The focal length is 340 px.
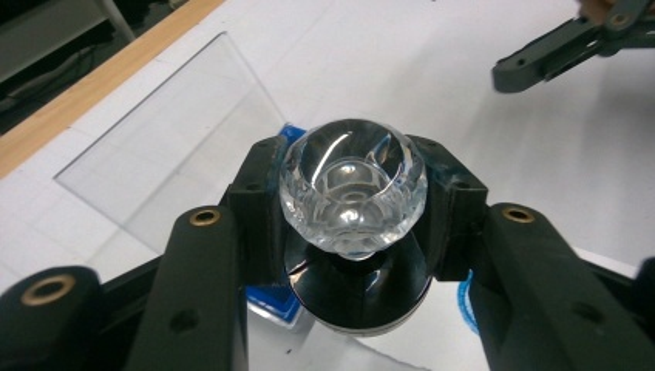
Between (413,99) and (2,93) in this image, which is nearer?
(413,99)

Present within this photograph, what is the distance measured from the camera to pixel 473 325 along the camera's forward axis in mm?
186

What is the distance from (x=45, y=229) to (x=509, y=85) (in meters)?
0.334

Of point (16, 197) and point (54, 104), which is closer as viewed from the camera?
point (16, 197)

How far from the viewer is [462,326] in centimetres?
18.6

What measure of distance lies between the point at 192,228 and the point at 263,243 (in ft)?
0.057

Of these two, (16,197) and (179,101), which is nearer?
(179,101)

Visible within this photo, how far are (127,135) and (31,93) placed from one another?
1.989 meters

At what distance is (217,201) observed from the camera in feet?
0.844

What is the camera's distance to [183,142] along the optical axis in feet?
0.739

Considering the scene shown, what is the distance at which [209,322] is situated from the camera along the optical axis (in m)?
0.052

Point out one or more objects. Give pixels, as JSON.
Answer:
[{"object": "round stamp", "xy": [352, 189]}]

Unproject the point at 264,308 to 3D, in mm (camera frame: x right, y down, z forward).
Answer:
(-36, 69, 190)

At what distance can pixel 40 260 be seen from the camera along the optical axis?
0.245 metres

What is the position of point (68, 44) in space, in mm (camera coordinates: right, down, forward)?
(-1158, -634, 1485)

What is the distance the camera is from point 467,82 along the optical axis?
0.304 m

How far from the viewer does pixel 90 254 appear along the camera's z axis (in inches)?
9.56

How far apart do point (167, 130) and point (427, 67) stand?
0.789ft
